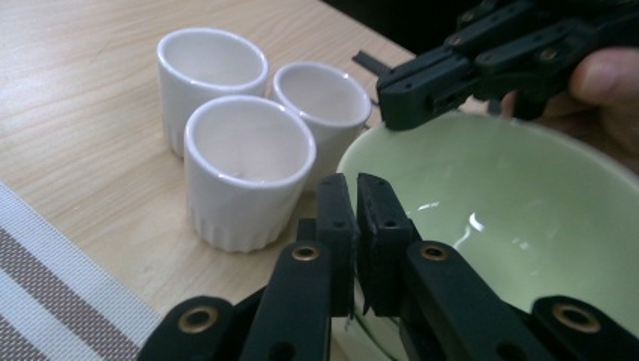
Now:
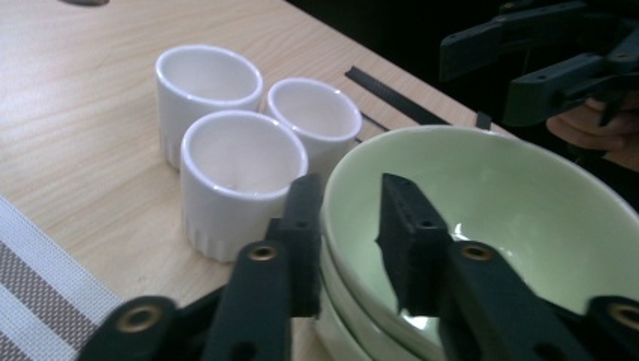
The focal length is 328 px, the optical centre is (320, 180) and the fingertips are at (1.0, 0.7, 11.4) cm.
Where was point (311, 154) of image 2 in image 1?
[318, 140]
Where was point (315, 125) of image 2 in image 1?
[323, 110]
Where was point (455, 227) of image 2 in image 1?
[470, 217]
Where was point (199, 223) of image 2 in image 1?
[205, 212]
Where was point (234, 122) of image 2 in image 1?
[239, 108]
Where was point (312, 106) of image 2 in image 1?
[320, 90]
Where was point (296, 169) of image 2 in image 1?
[303, 155]
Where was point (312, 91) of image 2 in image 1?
[320, 75]
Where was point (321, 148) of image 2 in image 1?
[329, 133]
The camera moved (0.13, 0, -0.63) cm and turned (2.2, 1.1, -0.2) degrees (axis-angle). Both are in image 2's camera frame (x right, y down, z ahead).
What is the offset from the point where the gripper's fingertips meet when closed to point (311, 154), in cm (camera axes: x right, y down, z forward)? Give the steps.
Match in image 1: (318, 140)
Lens distortion: small
Without the rotation = (318, 140) rotated by (-2.2, -1.1, 0.2) degrees = (312, 153)
Disparity in x = 312 − 311 = 1 px, too small to triangulate
Depth ≈ 19.7 cm
Right of the camera = (x − centre x) × depth ÷ focal length = (311 − 320) × 19.7 ÷ 328 = -0.5 cm
Down from the camera = (y − centre y) × depth ÷ focal length = (154 − 180) × 19.7 ÷ 328 = -1.6 cm
Offset = (right, down, depth) − fingertips = (-0.5, -1.6, 19.7) − (1.0, 0.7, 11.4) = (-1.5, -2.3, 8.3) cm
Between the fingers? no
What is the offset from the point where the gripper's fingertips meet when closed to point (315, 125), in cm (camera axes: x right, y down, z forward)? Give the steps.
Match in image 1: (323, 110)
Lens distortion: small
Without the rotation = (323, 110) rotated by (-2.2, -1.1, 0.2) degrees = (317, 123)
Disparity in x = 317 − 315 = 2 px, too small to triangulate
Depth ≈ 23.8 cm
Right of the camera = (x − centre x) × depth ÷ focal length = (315 − 320) × 23.8 ÷ 328 = -0.4 cm
Down from the camera = (y − centre y) × depth ÷ focal length = (125 − 180) × 23.8 ÷ 328 = -4.0 cm
Offset = (right, down, depth) − fingertips = (-0.4, -4.0, 23.8) − (1.0, 0.7, 11.4) = (-1.4, -4.7, 12.4) cm
Between the fingers? no
